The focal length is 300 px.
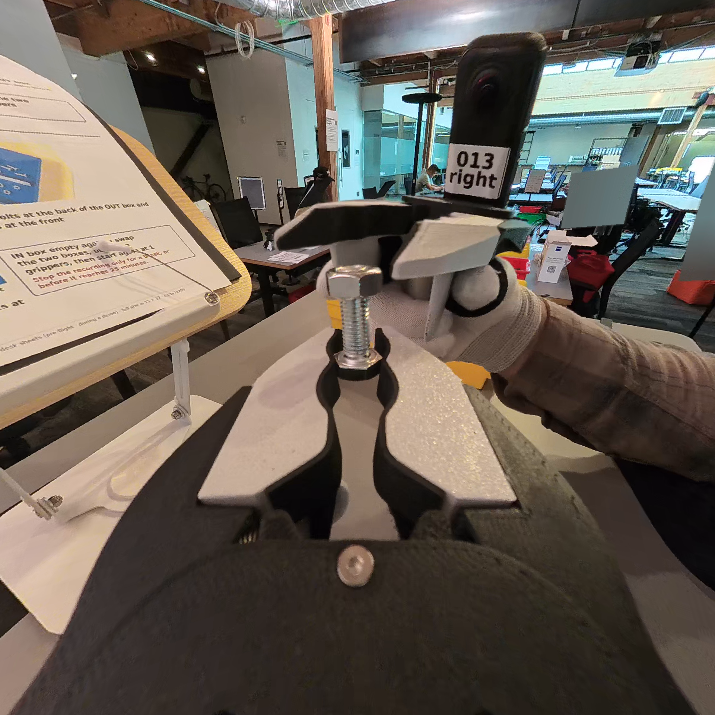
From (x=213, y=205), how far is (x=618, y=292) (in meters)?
4.592

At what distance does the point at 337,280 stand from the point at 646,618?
33.1cm

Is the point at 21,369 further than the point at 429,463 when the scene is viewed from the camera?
Yes

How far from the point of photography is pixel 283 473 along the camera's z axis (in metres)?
0.067

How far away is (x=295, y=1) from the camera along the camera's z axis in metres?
3.134

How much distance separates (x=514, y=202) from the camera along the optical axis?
179.94 inches

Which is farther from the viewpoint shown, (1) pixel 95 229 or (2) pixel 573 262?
(2) pixel 573 262

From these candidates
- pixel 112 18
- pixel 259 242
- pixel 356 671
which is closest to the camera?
pixel 356 671

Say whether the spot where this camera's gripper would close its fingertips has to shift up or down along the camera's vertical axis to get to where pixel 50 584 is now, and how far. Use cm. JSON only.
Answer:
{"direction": "down", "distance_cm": 19.0}

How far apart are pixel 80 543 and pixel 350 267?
0.350 meters

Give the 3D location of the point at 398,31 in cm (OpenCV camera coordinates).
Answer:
(46.1, -369.1, 339.2)

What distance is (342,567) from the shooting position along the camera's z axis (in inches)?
1.97

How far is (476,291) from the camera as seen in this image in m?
0.158

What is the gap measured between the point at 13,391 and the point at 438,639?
0.245 meters

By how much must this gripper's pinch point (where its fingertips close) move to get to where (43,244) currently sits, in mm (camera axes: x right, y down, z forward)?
(-236, -74, 83)

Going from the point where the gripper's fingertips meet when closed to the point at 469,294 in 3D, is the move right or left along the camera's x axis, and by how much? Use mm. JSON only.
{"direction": "right", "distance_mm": 58}

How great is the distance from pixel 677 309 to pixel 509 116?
4460 millimetres

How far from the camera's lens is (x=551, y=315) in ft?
0.791

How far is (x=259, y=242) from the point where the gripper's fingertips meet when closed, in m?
3.463

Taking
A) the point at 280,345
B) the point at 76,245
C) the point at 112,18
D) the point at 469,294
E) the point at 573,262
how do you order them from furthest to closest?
1. the point at 112,18
2. the point at 573,262
3. the point at 280,345
4. the point at 76,245
5. the point at 469,294

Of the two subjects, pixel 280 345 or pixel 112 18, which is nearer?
pixel 280 345

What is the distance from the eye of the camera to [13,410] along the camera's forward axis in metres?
0.179

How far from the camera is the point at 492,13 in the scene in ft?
9.832

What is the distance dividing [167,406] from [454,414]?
0.435 metres

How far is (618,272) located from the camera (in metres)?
2.067

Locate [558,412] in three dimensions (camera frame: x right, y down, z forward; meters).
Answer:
(0.180, 0.049, 0.268)

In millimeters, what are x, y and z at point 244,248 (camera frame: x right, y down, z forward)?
(-1036, -1002, 2759)
